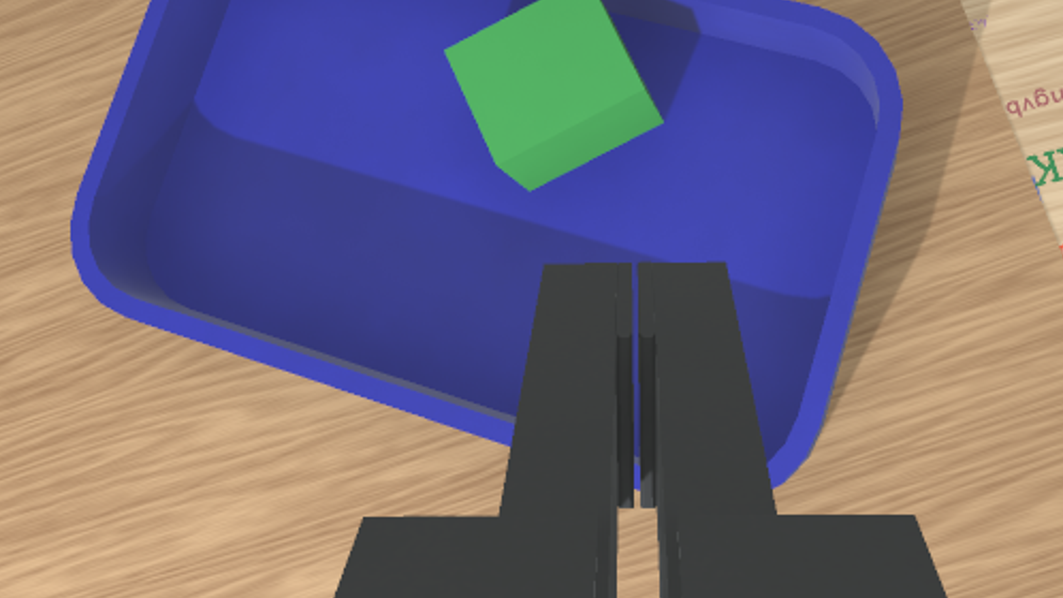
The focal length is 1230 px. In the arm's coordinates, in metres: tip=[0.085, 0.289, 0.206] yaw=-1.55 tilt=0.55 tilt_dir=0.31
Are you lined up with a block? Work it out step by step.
Block: pixel (553, 86)
Spot straight below the gripper: (773, 406)
Offset right in the picture ≈ -0.072 m
Offset up in the picture ≈ 0.113 m
Picture right, in the arm's axes = (cos(yaw), sin(yaw)) = (cos(-1.55), sin(-1.55)) = (0.021, -1.000)
Picture up, in the arm's axes = (-sin(yaw), cos(yaw)) = (1.000, 0.021)
Move = offset right × picture right + offset up × picture up = -0.072 × (0.021, -1.000) + 0.113 × (1.000, 0.021) = (0.111, 0.074) m
New position = tip + move = (0.085, 0.289) + (0.111, 0.074) = (0.196, 0.363) m
Distance to move = √(0.111² + 0.074²) = 0.133 m
Lined up (within 0.02 m)? 0.133 ≥ 0.02, so no
